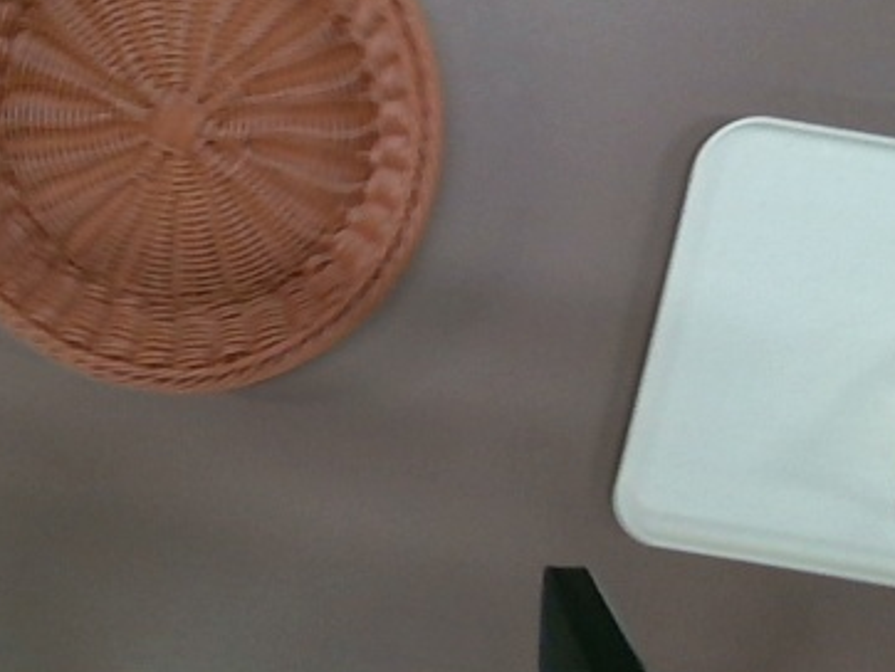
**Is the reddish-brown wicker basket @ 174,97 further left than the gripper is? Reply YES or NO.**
YES

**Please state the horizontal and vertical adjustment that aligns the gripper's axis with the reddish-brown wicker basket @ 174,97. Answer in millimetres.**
Left: 79 millimetres and up: 87 millimetres

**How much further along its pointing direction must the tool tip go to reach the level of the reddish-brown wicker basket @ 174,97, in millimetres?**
Approximately 403 millimetres

